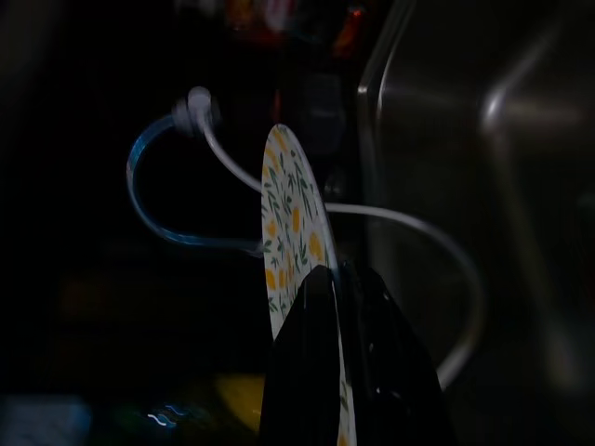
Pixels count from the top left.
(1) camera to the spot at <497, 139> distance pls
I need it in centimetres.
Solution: 53.6 centimetres or so.
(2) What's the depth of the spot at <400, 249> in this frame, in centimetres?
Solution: The camera is 48.2 centimetres from the spot at <400, 249>.
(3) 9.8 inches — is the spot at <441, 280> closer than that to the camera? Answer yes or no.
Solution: no
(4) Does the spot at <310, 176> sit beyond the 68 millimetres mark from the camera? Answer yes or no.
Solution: yes
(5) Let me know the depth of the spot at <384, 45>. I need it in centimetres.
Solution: It's roughly 50.7 centimetres from the lens.
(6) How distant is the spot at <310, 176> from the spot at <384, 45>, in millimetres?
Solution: Roughly 454 millimetres in a straight line.
